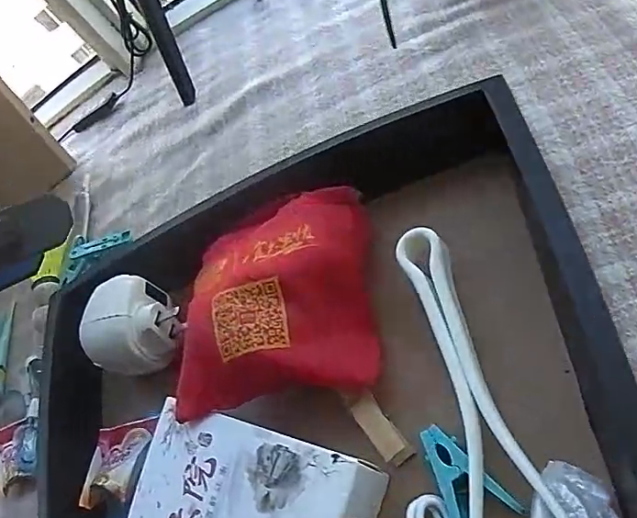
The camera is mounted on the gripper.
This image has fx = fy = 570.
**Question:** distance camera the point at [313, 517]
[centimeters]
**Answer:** 21.2 centimeters.

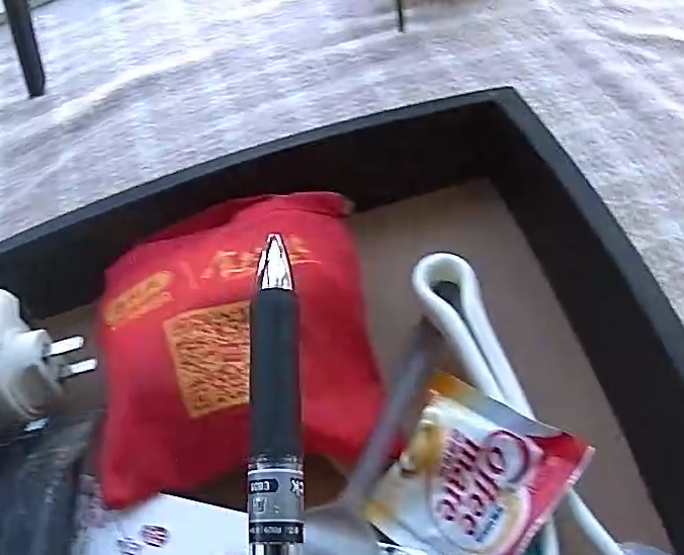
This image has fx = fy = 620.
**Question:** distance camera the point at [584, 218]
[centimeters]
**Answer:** 22.2 centimeters.

